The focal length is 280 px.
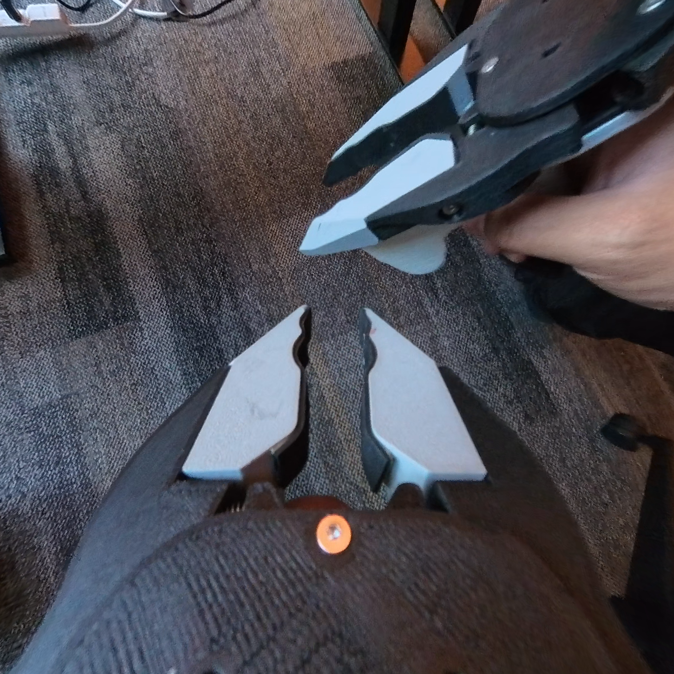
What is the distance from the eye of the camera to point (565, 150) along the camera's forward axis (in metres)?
0.08

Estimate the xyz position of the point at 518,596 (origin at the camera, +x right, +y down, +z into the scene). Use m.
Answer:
(0.028, 0.039, 0.043)

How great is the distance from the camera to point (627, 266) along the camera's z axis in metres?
0.10

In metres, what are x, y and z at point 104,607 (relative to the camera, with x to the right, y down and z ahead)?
(-0.035, 0.040, 0.042)

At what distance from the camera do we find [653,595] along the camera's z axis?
18.57 inches

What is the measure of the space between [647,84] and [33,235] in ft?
3.08

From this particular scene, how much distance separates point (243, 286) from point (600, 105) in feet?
2.01

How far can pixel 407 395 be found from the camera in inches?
3.28

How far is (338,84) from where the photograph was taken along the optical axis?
72.8cm

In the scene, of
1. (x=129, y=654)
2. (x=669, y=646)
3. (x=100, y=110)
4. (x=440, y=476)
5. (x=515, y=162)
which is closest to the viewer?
(x=129, y=654)

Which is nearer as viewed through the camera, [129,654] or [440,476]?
[129,654]

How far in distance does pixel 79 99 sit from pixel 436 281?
0.96m

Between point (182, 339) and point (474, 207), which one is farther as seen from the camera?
point (182, 339)

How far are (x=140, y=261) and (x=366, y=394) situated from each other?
0.72 metres

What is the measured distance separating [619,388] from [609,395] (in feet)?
0.09

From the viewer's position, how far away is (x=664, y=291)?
11.0cm

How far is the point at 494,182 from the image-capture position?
91mm

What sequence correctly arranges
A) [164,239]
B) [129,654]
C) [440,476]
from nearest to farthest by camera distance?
[129,654] → [440,476] → [164,239]

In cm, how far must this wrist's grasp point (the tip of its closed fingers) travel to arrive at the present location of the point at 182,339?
55.0

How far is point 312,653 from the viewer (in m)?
0.04

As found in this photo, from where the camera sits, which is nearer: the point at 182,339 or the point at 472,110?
the point at 472,110

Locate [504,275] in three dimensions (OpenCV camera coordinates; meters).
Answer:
(0.385, -0.143, 0.651)

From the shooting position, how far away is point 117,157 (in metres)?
0.66

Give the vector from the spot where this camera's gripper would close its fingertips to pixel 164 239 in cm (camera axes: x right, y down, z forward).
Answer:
(-38.6, -20.3, 48.1)

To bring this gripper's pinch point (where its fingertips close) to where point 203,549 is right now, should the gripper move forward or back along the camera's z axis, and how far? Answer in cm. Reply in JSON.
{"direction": "back", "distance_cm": 10.4}

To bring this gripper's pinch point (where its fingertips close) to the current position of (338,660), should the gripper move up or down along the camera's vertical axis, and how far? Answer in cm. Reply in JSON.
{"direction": "down", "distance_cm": 5.8}

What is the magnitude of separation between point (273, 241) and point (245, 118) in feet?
1.10
